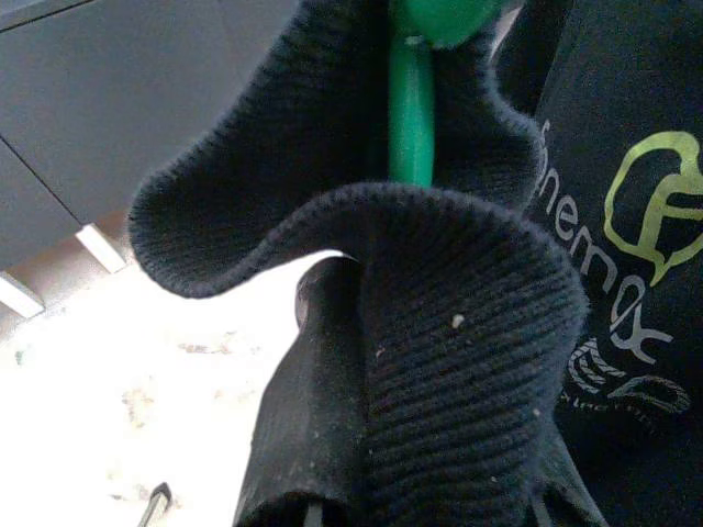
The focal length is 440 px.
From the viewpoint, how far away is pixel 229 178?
65 mm

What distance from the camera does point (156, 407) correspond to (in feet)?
2.651

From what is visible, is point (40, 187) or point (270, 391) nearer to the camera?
point (270, 391)

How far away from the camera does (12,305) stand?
0.915m

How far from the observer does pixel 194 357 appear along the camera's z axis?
0.859m

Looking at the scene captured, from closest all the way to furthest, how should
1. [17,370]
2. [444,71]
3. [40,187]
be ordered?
[444,71] < [40,187] < [17,370]

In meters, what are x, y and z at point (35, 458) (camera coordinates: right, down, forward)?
(-0.562, 0.338, 0.774)

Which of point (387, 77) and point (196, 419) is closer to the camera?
point (387, 77)

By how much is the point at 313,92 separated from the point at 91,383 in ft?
3.170

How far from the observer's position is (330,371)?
61 millimetres

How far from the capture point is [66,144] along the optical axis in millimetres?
676

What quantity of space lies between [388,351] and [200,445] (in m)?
0.812

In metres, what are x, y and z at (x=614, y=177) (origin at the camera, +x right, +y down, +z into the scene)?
(0.146, -0.050, 0.246)

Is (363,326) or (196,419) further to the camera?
(196,419)

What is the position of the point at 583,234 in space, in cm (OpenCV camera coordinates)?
(14.2, -2.0, 27.2)

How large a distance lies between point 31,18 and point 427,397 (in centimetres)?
72.6

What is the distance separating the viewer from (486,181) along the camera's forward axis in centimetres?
7.3

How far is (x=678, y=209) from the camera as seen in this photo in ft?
0.694

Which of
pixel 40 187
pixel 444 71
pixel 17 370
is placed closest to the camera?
pixel 444 71

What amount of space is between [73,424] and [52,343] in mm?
199

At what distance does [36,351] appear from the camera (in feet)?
2.939

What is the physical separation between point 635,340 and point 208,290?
0.251 metres

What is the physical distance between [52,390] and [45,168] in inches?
17.19
